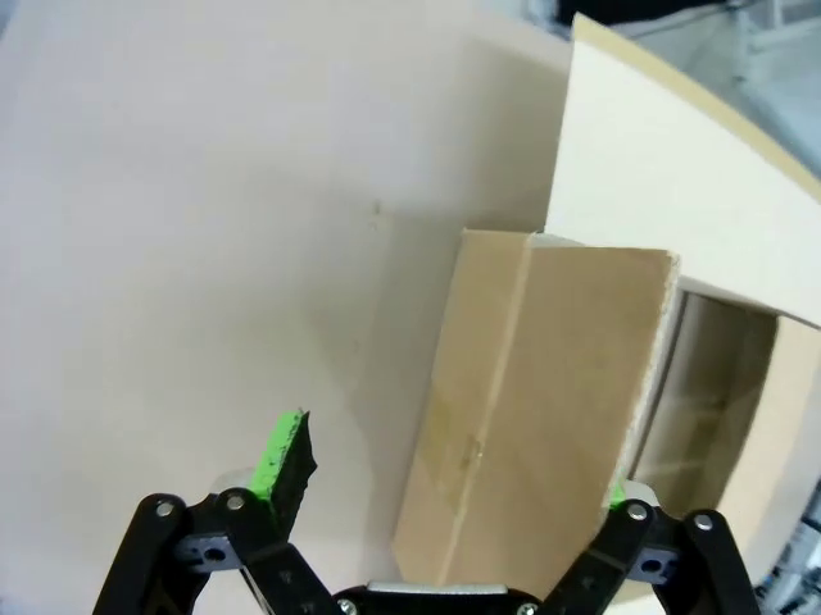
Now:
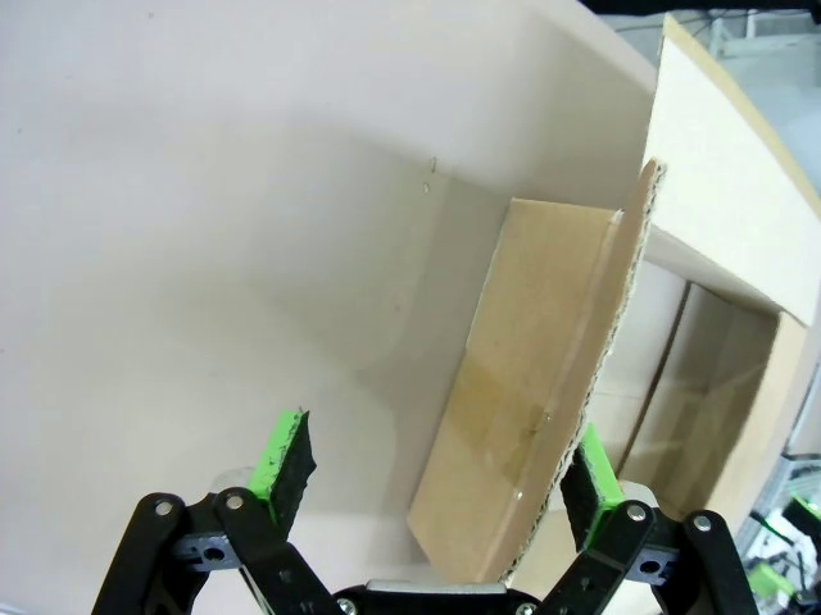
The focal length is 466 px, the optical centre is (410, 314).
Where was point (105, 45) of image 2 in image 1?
[81, 132]
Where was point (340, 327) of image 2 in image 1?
[302, 364]
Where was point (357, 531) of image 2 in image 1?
[342, 553]
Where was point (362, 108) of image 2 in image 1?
[302, 161]
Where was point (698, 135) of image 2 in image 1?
[631, 138]
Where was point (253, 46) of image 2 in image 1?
[200, 119]
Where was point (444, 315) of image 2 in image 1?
[404, 348]
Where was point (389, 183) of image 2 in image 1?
[335, 228]
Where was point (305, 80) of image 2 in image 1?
[249, 143]
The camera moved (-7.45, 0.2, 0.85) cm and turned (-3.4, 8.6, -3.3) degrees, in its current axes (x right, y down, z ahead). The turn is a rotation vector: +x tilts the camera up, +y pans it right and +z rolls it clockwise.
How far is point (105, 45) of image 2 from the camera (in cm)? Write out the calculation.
Match in image 1: (81, 132)
Lens distortion: too large to triangulate
Depth by eye ≈ 18.6 cm
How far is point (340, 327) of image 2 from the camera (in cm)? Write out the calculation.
Match in image 1: (302, 364)
Lens distortion: small
Corrected for the turn = (302, 364) rotated by (3.4, -8.6, 3.3) degrees = (224, 329)
Parallax in x = 224 - 340 = -116 px
Pixels from centre = 224 - 410 = -186 px
Depth = (focal length * move right - pixels from centre * move ahead) / parallax = (466 * (-7.45) - (-186) * 0.85) / (-116) = (-3471.7 - (-158.1)) / (-116) = -3313.6 / (-116) = 28.6 cm
